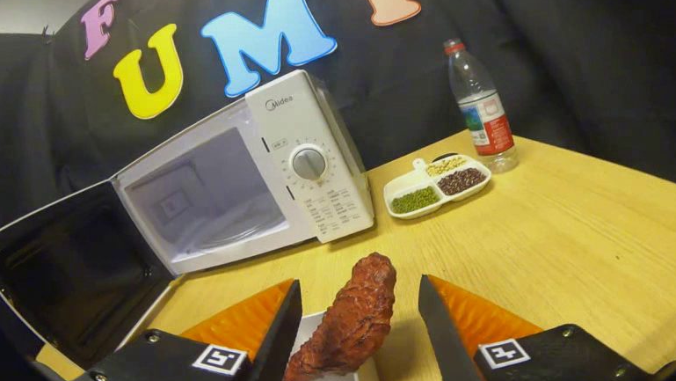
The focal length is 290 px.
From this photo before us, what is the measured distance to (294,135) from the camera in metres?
0.320

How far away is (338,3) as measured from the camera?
662 mm

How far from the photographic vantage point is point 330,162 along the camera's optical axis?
33.4 centimetres

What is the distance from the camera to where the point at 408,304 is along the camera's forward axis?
22.7cm

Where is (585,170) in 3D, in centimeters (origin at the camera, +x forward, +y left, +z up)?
(26.3, -30.9, 2.2)

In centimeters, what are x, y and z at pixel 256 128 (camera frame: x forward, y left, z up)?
(31.9, 9.6, 8.0)

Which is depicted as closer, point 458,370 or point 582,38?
point 458,370

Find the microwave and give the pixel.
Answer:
(245,175)

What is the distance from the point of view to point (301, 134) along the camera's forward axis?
1.048 ft

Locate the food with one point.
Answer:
[348, 325]

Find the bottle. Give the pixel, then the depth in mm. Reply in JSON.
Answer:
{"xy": [483, 109], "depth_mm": 339}

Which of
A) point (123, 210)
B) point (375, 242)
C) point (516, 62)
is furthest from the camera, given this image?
point (516, 62)

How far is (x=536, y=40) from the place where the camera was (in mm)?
513

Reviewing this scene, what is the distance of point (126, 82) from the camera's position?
29.10 inches

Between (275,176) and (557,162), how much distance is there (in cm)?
38.1

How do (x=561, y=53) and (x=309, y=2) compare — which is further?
(x=309, y=2)

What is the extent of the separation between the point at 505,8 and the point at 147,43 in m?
1.146

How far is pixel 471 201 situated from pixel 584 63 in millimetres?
528

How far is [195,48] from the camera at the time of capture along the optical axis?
27.92 inches

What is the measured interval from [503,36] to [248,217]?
827 mm
